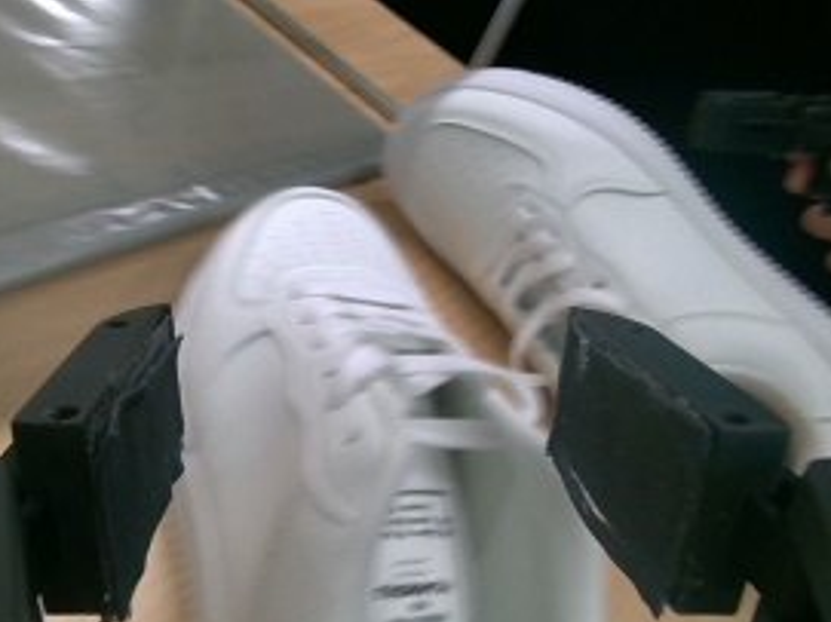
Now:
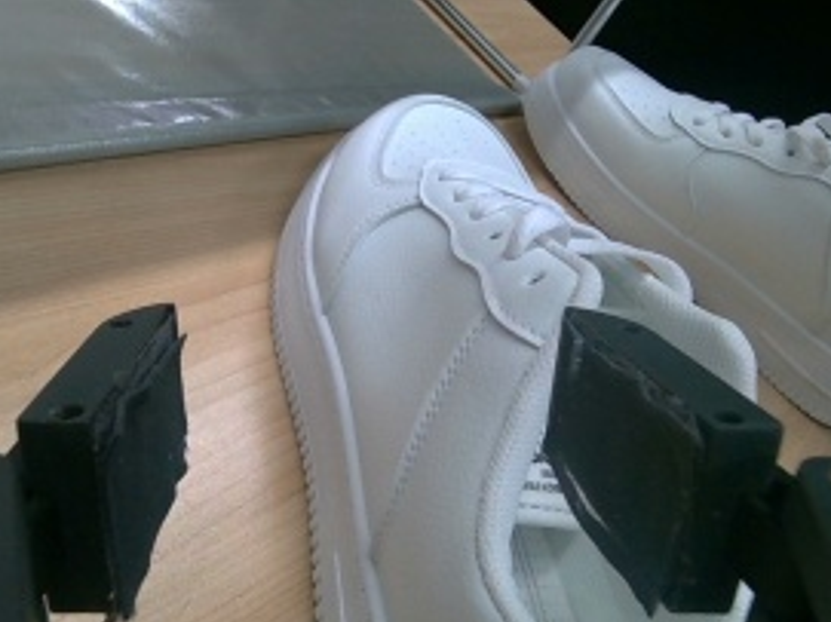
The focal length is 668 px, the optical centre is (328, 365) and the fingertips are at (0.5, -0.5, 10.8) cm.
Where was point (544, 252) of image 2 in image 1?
[365, 401]
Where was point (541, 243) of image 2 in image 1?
[366, 386]
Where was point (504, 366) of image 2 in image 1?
[323, 541]
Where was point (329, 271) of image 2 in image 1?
[196, 405]
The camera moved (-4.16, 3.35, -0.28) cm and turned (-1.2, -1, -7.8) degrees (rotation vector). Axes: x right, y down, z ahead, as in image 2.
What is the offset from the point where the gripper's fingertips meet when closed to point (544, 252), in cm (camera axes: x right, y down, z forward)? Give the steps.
In image 1: (365, 401)
Lens distortion: small
Corrected for the turn = (365, 401) rotated by (1.2, 1, 7.8) degrees = (372, 393)
Parallax in x = 372 - 544 = -172 px
Pixels from centre = 372 - 328 = 44 px
Depth = (focal length * move right - pixels from centre * move ahead) / parallax = (668 * (-4.16) - 44 * (-0.28)) / (-172) = (-2778.88 - (-12.32)) / (-172) = -2766.56 / (-172) = 16.1 cm
Right of the camera = (x - centre x) * depth / focal length = (544 - 328) * 16.1 / 668 = 5.2 cm
Down from the camera = (y - centre y) * depth / focal length = (252 - 365) * 16.1 / 668 = -2.7 cm
From the fingertips = (right, down, depth) - fingertips = (5.2, -2.7, 16.1) - (0.5, -0.5, 10.8) = (4.7, -2.2, 5.3) cm
Between the fingers? no
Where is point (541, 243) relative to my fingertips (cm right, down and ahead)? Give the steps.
In image 1: (366, 386)
Lens distortion: small
Corrected for the turn = (366, 386) rotated by (1.2, 1, 7.8) degrees = (375, 378)
Parallax in x = 375 - 541 = -166 px
Pixels from centre = 375 - 328 = 47 px
Depth = (focal length * move right - pixels from centre * move ahead) / parallax = (668 * (-4.16) - 47 * (-0.28)) / (-166) = (-2778.88 - (-13.16)) / (-166) = -2765.72 / (-166) = 16.7 cm
Right of the camera = (x - centre x) * depth / focal length = (541 - 328) * 16.7 / 668 = 5.3 cm
Down from the camera = (y - centre y) * depth / focal length = (243 - 365) * 16.7 / 668 = -3.0 cm
From the fingertips = (right, down, depth) - fingertips = (5.3, -3.0, 16.7) - (0.5, -0.5, 10.8) = (4.8, -2.5, 5.9) cm
Between the fingers? no
